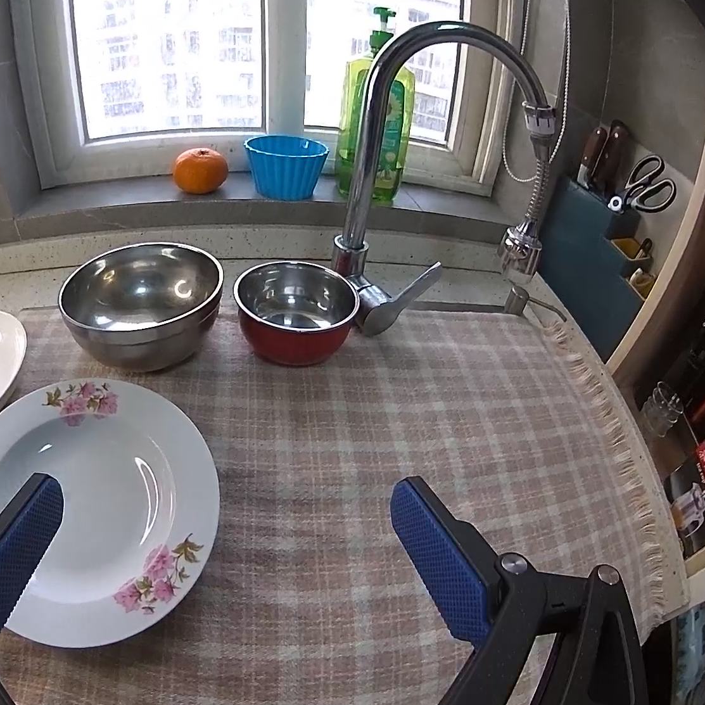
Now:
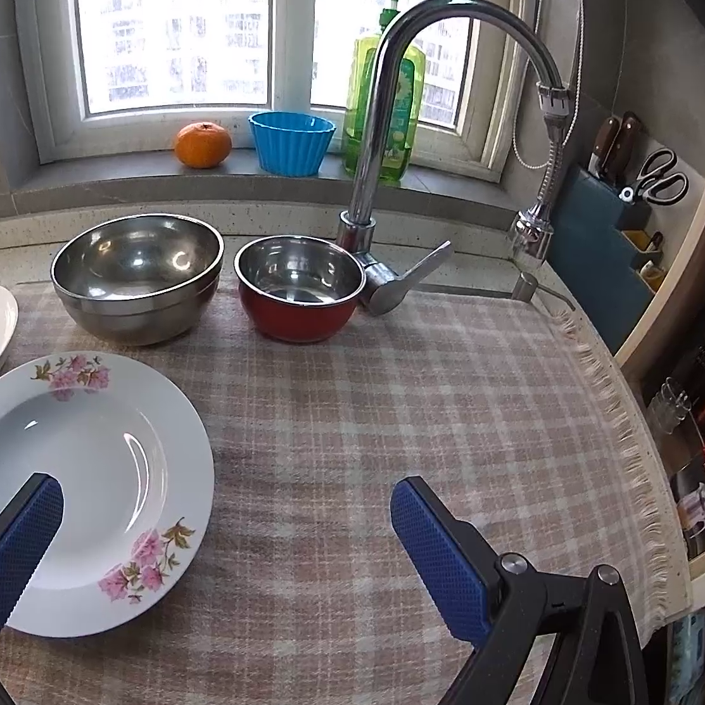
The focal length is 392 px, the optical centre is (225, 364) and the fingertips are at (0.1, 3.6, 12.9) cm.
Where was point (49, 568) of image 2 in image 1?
[65, 583]
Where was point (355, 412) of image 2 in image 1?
[351, 431]
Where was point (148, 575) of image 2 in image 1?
[160, 588]
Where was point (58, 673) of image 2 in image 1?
[76, 681]
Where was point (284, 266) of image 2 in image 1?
[281, 291]
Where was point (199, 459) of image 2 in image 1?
[204, 479]
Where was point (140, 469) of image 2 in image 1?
[149, 490]
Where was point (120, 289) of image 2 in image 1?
[124, 317]
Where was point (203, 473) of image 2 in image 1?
[209, 492]
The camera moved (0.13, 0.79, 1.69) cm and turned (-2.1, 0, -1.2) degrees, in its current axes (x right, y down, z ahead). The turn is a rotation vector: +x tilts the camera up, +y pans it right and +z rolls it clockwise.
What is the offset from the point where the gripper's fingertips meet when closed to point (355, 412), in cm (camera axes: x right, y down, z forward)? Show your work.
In image 1: (351, 431)
Lens distortion: small
With the camera's turn undone = (351, 431) rotated by (2.1, 0, 1.2) degrees = (349, 419)
Parallax in y = 419 − 412 = 7 px, too small to triangulate
Depth ≈ 28.6 cm
Right of the camera ≈ 9.9 cm
Down from the camera ≈ 3.7 cm
From the fingertips = (right, down, depth) − fingertips = (9.9, 3.7, 28.6) − (0.1, 3.6, 12.9) = (9.8, 0.1, 15.7) cm
If I closed now, would that point be between the fingertips? no
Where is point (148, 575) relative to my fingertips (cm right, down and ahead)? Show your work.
In image 1: (160, 588)
Lens distortion: too large to triangulate
Depth ≈ 18.9 cm
Right of the camera ≈ -4.2 cm
Down from the camera ≈ 11.5 cm
From the fingertips = (right, down, depth) − fingertips = (-4.2, 11.5, 18.9) − (0.1, 3.6, 12.9) = (-4.3, 7.9, 6.0) cm
If I closed now, would that point be between the fingertips? no
